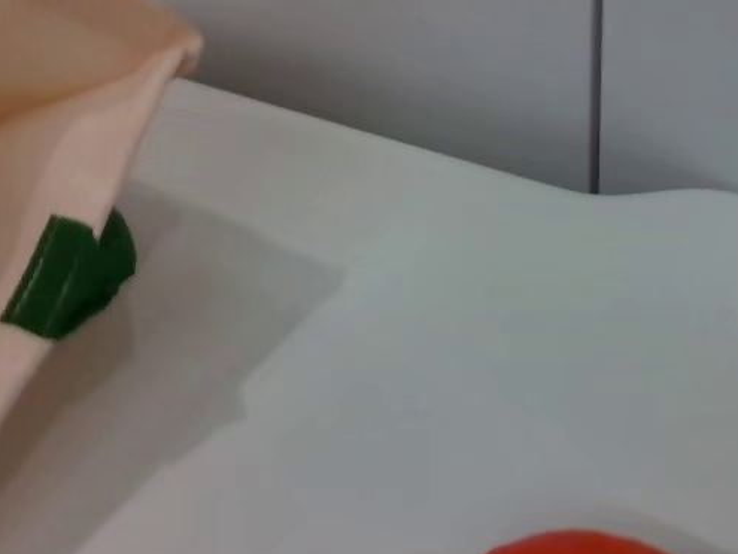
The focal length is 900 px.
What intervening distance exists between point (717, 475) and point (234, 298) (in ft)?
0.658

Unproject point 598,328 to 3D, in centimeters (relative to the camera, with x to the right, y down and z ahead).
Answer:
(8.7, 2.0, 34.0)

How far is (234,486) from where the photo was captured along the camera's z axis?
312 millimetres

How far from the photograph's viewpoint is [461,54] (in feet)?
1.376

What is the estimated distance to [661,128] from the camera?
38.5cm

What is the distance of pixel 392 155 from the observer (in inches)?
16.87

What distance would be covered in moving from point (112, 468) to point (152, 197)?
15.6cm

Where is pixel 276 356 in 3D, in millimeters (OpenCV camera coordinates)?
(-36, 31, 353)

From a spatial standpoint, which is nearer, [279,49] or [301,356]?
[301,356]

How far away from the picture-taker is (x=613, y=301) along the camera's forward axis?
13.72 inches

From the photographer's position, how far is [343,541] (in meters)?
0.288

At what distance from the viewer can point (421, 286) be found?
1.196 ft

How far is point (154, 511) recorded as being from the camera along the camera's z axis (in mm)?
311

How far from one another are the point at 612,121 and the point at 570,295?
0.093 m

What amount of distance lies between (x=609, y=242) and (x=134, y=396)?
0.654 feet

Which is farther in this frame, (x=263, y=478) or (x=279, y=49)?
(x=279, y=49)

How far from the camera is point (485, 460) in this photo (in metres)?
0.304

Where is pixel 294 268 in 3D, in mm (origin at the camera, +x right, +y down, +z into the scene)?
(-32, -4, 386)

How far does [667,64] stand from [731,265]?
0.280 ft
